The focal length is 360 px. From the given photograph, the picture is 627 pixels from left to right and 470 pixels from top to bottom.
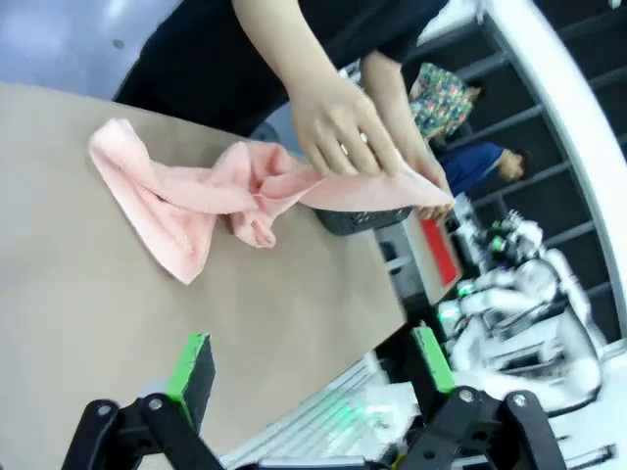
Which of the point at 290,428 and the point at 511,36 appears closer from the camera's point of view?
the point at 290,428

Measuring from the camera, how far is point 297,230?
0.853m

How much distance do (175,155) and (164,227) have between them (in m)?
0.154

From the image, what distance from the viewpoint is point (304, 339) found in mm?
723

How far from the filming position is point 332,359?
0.778 meters

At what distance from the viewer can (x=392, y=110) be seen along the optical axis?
2.643 feet

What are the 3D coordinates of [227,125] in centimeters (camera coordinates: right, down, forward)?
(-19.2, -26.2, 76.8)

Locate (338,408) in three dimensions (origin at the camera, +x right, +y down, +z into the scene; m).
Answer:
(0.076, 0.482, 0.940)

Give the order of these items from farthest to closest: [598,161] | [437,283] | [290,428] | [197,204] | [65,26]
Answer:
[598,161] → [437,283] → [65,26] → [290,428] → [197,204]

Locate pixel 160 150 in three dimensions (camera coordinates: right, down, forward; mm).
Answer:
(-269, -160, 578)

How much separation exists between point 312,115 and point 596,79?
421.5cm

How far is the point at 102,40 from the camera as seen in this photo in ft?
4.951

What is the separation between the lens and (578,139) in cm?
291.7

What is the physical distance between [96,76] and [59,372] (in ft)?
5.548

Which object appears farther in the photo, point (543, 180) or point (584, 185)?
point (543, 180)

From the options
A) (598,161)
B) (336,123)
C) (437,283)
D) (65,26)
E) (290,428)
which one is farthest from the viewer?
(598,161)

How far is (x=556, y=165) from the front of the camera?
3241 mm

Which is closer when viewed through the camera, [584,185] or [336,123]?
[336,123]

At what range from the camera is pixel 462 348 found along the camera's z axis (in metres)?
2.043

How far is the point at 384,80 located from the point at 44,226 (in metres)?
0.760

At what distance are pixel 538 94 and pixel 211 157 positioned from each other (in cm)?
394.5

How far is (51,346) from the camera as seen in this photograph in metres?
0.328

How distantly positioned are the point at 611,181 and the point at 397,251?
2793 mm
